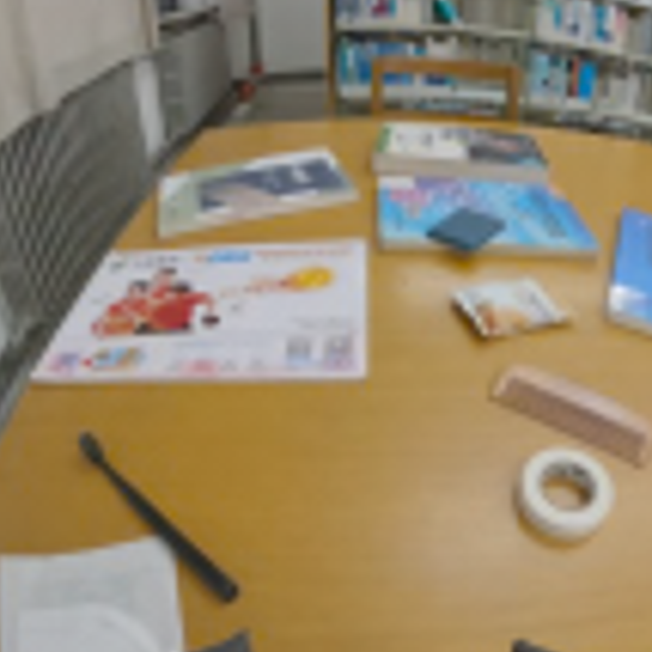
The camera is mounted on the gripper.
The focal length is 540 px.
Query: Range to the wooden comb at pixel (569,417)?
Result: 37.5cm
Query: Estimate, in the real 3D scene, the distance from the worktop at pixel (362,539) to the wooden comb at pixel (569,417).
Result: 18.9cm
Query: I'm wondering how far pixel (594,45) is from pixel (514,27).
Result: 38.6cm
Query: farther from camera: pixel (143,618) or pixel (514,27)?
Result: pixel (514,27)
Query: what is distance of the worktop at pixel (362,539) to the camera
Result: 31.2cm
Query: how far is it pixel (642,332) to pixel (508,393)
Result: 17.9cm
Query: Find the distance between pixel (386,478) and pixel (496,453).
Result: 8.2cm
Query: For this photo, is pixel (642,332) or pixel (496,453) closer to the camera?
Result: pixel (496,453)
